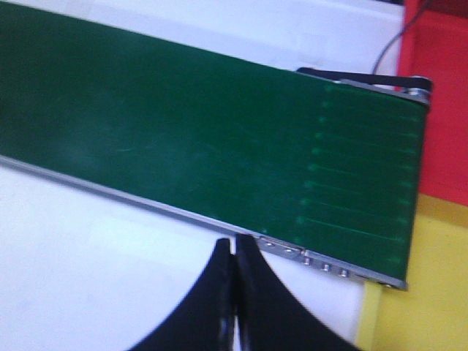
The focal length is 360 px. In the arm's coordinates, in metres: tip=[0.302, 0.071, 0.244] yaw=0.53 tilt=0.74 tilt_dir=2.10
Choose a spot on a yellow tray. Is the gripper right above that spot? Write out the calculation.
Yellow tray: pixel (428, 292)
Spot straight below the gripper: (240, 291)
Error right in the picture ≈ 0.169 m
Error up in the picture ≈ 0.000 m
Picture right, in the arm's axes = (cos(yaw), sin(yaw)) = (cos(0.53), sin(0.53)) = (0.863, 0.506)
Picture up, in the arm's axes = (-sin(yaw), cos(yaw)) = (-0.506, 0.863)
Move = error right × picture right + error up × picture up = 0.169 × (0.863, 0.506) + 0.000 × (-0.506, 0.863) = (0.146, 0.086) m
Goal = tip + move = (0.302, 0.071) + (0.146, 0.086) = (0.448, 0.157) m
Distance to move = √(0.146² + 0.086²) = 0.169 m
Lined up (within 0.02 m)? 0.169 ≥ 0.02, so no
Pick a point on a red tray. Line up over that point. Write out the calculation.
Red tray: pixel (442, 102)
Spot straight below the gripper: (240, 291)
Error right in the picture ≈ 0.218 m
Error up in the picture ≈ 0.190 m
Picture right, in the arm's axes = (cos(yaw), sin(yaw)) = (cos(0.53), sin(0.53)) = (0.863, 0.506)
Picture up, in the arm's axes = (-sin(yaw), cos(yaw)) = (-0.506, 0.863)
Move = error right × picture right + error up × picture up = 0.218 × (0.863, 0.506) + 0.190 × (-0.506, 0.863) = (0.092, 0.274) m
Goal = tip + move = (0.302, 0.071) + (0.092, 0.274) = (0.394, 0.345) m
Distance to move = √(0.092² + 0.274²) = 0.289 m
Lined up already (within 0.02 m)? 0.289 ≥ 0.02, so no
